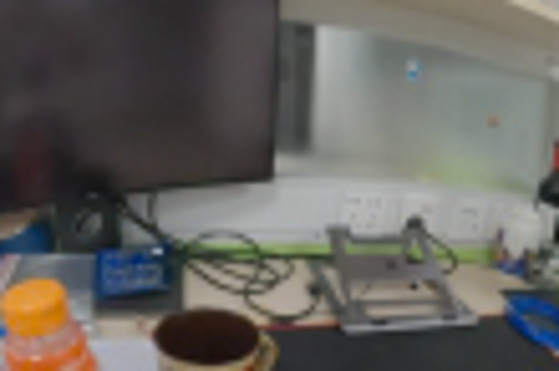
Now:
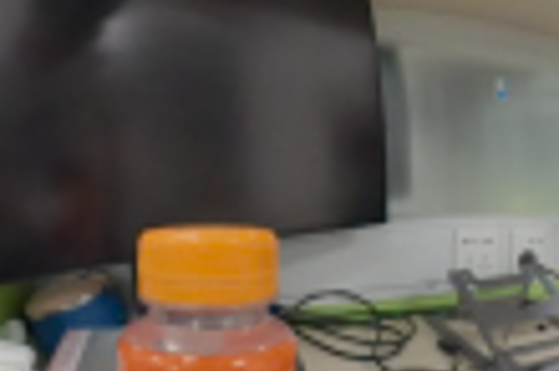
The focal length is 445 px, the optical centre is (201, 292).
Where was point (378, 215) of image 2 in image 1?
[265, 175]
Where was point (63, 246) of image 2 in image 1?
[0, 193]
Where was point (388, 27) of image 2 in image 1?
[303, 10]
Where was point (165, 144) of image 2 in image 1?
[80, 116]
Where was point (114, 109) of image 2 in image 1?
[41, 89]
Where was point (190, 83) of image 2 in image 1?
[103, 67]
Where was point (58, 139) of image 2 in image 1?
out of view
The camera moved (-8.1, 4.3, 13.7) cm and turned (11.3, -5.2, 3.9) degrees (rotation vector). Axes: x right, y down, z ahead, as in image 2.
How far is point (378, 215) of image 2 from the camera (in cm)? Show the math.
Same point in image 1: (265, 175)
Lens distortion: too large to triangulate
Estimated depth ~ 54.0 cm
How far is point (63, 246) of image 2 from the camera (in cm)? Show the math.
Same point in image 1: (0, 193)
Lens distortion: too large to triangulate
Estimated depth ~ 43.8 cm
